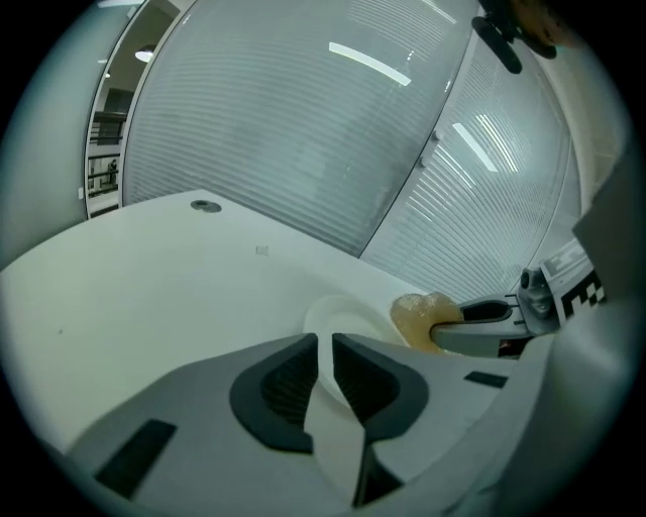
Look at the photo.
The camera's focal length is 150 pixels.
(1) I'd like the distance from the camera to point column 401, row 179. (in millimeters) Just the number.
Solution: 380
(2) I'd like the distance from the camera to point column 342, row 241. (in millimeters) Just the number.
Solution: 474
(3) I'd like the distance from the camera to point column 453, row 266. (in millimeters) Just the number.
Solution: 503
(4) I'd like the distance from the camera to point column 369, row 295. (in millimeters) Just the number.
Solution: 281
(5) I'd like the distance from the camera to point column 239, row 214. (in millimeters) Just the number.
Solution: 311
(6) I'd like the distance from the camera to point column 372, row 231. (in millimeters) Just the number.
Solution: 456
